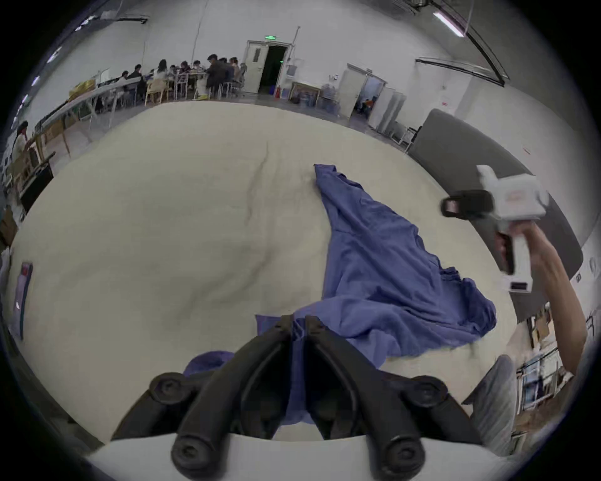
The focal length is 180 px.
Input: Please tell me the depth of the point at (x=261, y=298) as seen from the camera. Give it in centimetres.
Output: 19.0
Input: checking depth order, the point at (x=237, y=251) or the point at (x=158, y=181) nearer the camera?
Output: point at (x=237, y=251)
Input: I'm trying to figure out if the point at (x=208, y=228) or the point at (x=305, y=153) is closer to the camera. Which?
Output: point at (x=208, y=228)
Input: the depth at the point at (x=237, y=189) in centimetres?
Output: 30.0
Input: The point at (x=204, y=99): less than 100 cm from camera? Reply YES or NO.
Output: NO.
